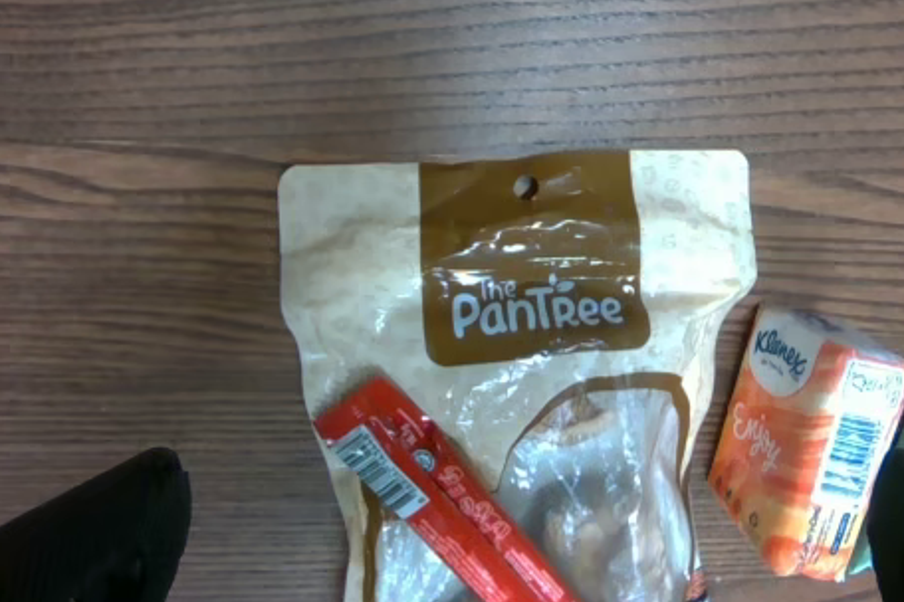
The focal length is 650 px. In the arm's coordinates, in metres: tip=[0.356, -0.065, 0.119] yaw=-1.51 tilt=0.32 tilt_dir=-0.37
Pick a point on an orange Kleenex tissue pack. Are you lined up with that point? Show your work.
Orange Kleenex tissue pack: at (823, 383)
Spot straight below the gripper: (471, 312)
Offset right in the picture ≈ 0.103 m
Offset up in the picture ≈ -0.018 m
Picture right, in the arm's axes = (cos(yaw), sin(yaw)) = (cos(-1.51), sin(-1.51)) = (0.061, -0.998)
Picture up, in the arm's axes = (-sin(yaw), cos(yaw)) = (0.998, 0.061)
Move = offset right · picture right + offset up · picture up = 0.103 · (0.061, -0.998) + (-0.018) · (0.998, 0.061) = (-0.012, -0.104) m
Goal = tip + move = (0.356, -0.065) + (-0.012, -0.104) = (0.344, -0.169) m
Distance to move = √((-0.012)² + (-0.104)²) = 0.105 m
Lined up (within 0.02 m)? 0.105 ≥ 0.02, so no
